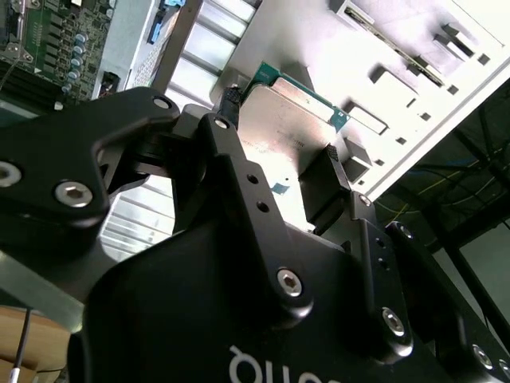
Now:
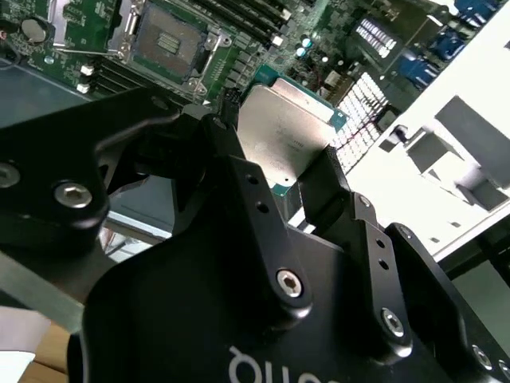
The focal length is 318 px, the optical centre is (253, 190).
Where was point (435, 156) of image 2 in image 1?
hidden
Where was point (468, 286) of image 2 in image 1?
hidden
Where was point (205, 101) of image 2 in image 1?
[35, 69]
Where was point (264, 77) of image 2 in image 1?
moved
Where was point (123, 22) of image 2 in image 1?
out of view
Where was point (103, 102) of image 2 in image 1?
on the gripper
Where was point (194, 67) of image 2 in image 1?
[10, 31]
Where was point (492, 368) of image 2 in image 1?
on the gripper
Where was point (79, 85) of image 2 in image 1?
out of view
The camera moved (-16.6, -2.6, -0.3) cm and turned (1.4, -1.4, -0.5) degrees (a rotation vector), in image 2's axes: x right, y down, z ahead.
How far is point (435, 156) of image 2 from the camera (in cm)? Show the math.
Same point in image 1: hidden, so can't triangulate
Depth ≈ 35.5 cm
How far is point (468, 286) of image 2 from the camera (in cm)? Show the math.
Same point in image 1: hidden, so can't triangulate
Depth ≈ 175.6 cm
